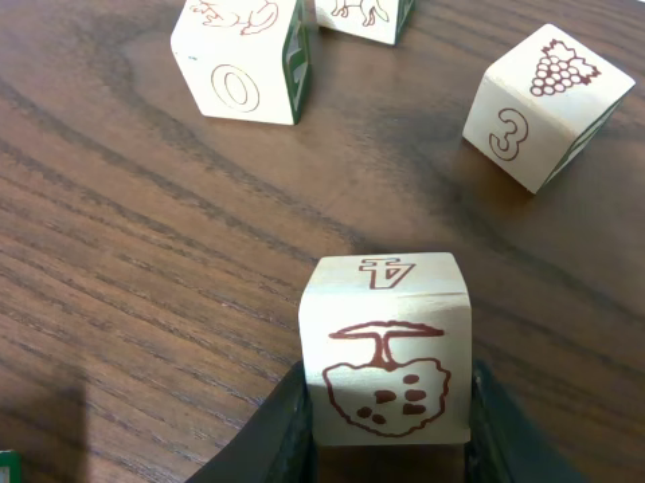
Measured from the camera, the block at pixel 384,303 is 7.8 cm away.
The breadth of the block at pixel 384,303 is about 3.1 cm.
